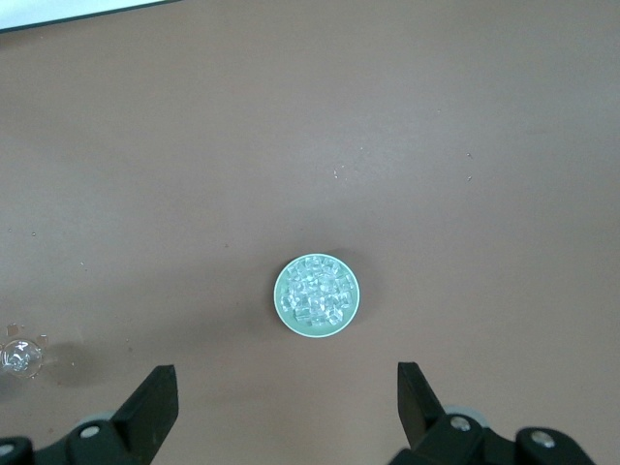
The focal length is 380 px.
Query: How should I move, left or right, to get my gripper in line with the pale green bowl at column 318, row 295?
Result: right
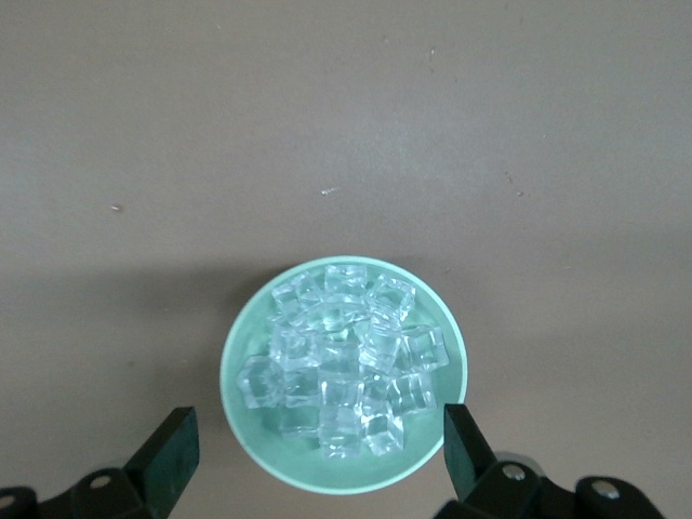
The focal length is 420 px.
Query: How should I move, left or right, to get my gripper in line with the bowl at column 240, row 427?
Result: left
